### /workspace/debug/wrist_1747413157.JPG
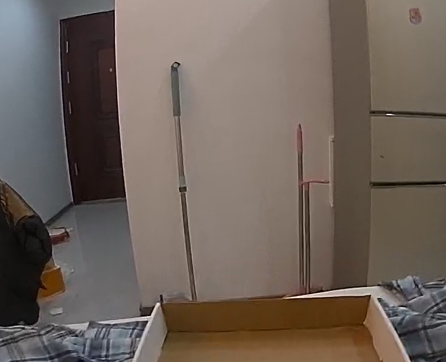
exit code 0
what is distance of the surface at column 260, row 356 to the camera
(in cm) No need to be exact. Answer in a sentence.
Relative to the camera, the surface at column 260, row 356 sits at a depth of 37 cm.
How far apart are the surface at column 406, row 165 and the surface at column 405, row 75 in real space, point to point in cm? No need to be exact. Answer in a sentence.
The direct distance between the surface at column 406, row 165 and the surface at column 405, row 75 works out to 31 cm.
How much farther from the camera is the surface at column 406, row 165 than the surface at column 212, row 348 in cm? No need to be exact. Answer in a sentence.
The difference in camera distance, the surface at column 406, row 165 minus the surface at column 212, row 348, is 89 cm.
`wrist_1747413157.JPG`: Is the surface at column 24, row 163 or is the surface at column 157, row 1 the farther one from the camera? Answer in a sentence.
Between the surface at column 157, row 1 and the surface at column 24, row 163, the one that lies farther from the camera is the surface at column 24, row 163.
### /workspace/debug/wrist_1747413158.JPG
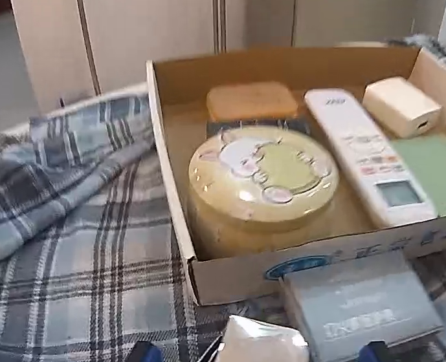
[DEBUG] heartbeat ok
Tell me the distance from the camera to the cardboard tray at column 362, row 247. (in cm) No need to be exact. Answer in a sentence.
Seen from the camera, the cardboard tray at column 362, row 247 lies at a depth of 17 cm.
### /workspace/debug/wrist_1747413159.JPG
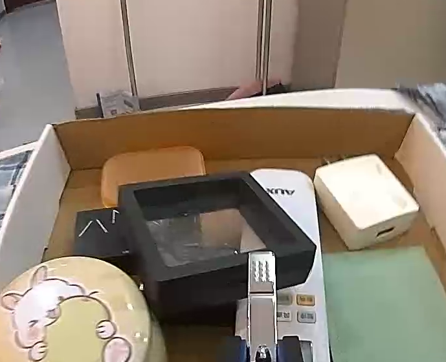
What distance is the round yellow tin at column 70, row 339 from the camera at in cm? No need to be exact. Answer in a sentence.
The round yellow tin at column 70, row 339 has a depth from the camera of 12 cm.
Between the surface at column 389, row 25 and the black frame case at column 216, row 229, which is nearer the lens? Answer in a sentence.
In this photo, of the black frame case at column 216, row 229 and the surface at column 389, row 25, the one closer to the camera is the black frame case at column 216, row 229.
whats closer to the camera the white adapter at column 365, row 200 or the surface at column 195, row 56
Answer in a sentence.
Of the white adapter at column 365, row 200 and the surface at column 195, row 56, nearest the camera position is the white adapter at column 365, row 200.
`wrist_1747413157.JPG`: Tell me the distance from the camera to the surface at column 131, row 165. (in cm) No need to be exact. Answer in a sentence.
The z-distance from the camera to the surface at column 131, row 165 is 174 cm.
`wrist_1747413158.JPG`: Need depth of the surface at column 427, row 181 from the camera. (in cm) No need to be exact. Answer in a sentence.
The depth of the surface at column 427, row 181 is 24 cm.
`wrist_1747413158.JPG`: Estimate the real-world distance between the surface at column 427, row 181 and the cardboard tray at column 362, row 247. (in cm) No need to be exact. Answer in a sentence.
Measured in 3D, the distance from the surface at column 427, row 181 to the cardboard tray at column 362, row 247 is 10 cm.
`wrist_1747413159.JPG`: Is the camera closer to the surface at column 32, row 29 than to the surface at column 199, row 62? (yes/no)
no
